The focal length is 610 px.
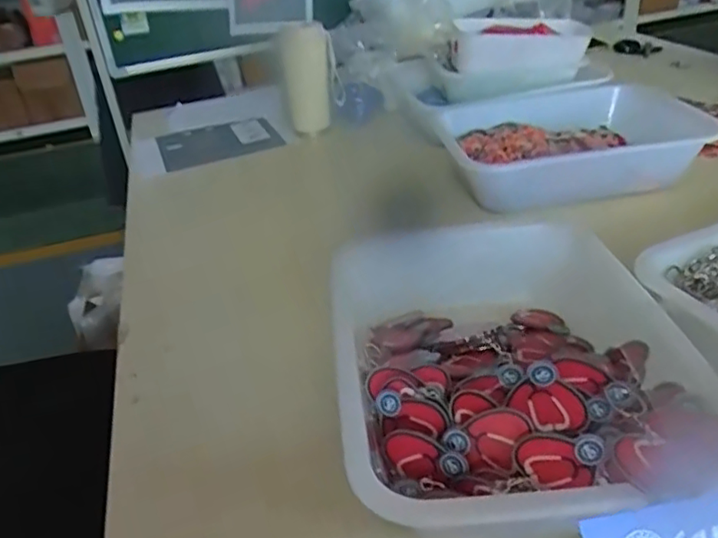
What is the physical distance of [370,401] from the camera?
1.486 ft

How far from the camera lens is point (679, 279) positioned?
1.827 feet

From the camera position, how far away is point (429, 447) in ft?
1.32

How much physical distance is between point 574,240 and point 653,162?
0.831 ft

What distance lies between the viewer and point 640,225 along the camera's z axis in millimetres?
797

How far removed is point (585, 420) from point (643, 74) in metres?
1.10

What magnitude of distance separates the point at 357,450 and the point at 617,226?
1.758 ft

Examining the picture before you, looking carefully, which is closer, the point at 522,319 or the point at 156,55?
the point at 522,319

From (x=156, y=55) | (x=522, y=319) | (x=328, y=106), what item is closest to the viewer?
(x=522, y=319)

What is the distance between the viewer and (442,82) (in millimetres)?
1045

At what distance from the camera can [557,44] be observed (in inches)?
39.76

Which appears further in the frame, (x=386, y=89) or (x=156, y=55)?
(x=156, y=55)

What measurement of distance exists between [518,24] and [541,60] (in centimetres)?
7.9

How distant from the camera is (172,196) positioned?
3.520ft

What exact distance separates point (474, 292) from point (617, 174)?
0.29m

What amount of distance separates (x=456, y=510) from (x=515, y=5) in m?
1.22

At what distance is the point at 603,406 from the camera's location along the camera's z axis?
1.346 ft

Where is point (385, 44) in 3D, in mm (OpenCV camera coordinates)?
(47, -409, 1128)

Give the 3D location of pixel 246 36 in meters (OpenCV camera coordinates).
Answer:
(-0.257, -0.531, 1.388)

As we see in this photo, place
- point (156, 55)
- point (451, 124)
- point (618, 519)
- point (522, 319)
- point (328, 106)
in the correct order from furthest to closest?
point (156, 55) → point (328, 106) → point (451, 124) → point (522, 319) → point (618, 519)

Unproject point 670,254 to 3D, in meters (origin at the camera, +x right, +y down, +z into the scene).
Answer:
(0.276, -0.013, 0.569)

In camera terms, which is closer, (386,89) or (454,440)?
(454,440)

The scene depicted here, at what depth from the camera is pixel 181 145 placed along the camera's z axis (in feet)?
3.75
